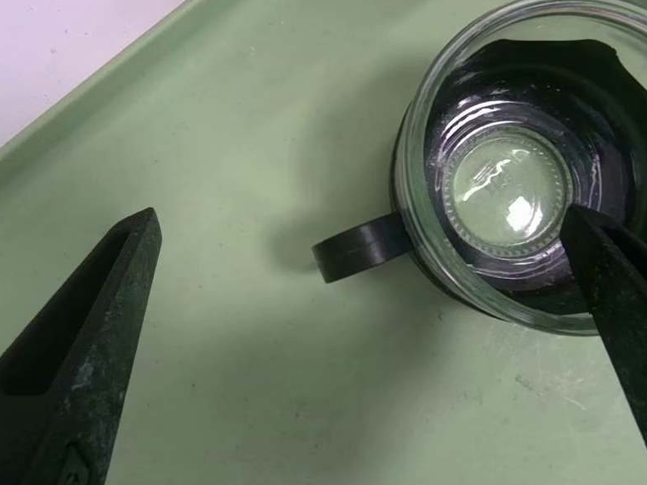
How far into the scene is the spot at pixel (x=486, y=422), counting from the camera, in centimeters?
16.6 centimeters
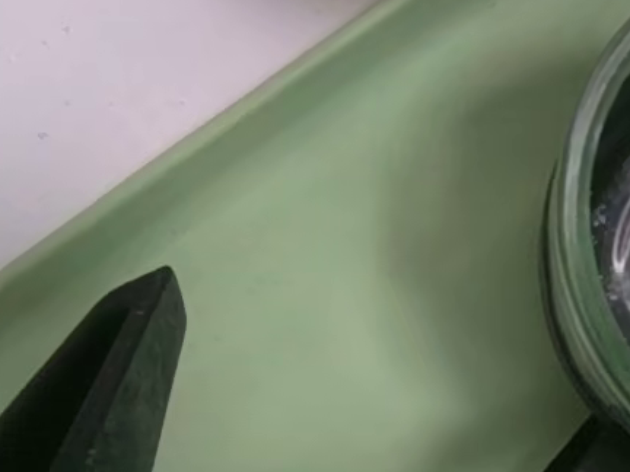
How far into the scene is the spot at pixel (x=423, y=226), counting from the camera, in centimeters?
17.0 centimeters
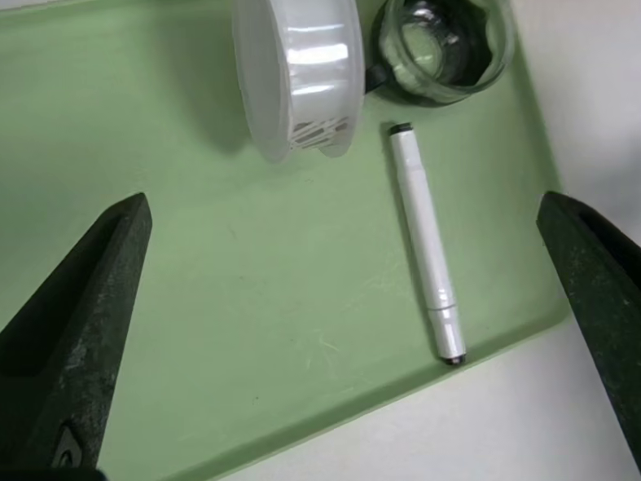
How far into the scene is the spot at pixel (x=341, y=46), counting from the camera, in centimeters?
22.2 centimeters
